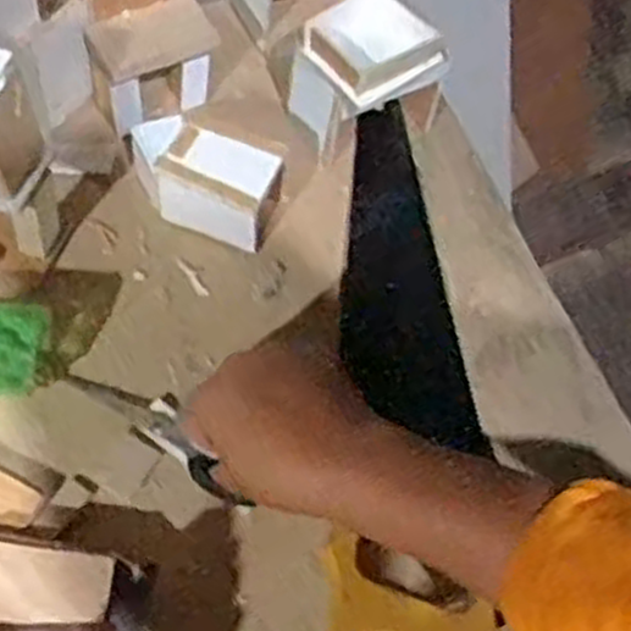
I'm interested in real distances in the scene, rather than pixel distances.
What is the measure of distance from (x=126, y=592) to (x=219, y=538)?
0.211 feet

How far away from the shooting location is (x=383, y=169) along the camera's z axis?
28.10 inches

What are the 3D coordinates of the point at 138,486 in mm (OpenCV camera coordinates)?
(-105, 101, 563)

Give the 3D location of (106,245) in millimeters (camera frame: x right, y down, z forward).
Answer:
(-141, -47, 656)

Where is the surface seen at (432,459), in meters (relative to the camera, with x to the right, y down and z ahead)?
(0.055, 0.068, 0.461)

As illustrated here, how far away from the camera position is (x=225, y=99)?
732mm

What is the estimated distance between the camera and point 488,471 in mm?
450

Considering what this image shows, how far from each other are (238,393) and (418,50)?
0.29 metres

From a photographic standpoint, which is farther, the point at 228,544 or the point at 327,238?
the point at 327,238

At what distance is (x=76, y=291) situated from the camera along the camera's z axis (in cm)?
63.5

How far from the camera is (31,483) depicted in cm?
55.6

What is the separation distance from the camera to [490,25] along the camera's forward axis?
144.0 centimetres

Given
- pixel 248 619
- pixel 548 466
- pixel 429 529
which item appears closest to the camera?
pixel 429 529

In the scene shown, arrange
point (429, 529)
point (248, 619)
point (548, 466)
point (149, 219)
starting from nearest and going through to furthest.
point (429, 529) < point (248, 619) < point (548, 466) < point (149, 219)

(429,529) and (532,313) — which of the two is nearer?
(429,529)

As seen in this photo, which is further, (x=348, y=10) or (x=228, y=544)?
(x=348, y=10)

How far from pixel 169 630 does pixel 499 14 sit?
3.699ft

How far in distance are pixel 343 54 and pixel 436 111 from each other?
103 millimetres

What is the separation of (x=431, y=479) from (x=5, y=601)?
0.24 m

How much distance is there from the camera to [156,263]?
0.65 m

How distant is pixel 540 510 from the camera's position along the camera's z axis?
431 millimetres

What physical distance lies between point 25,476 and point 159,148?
227mm

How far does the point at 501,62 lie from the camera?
1.47m
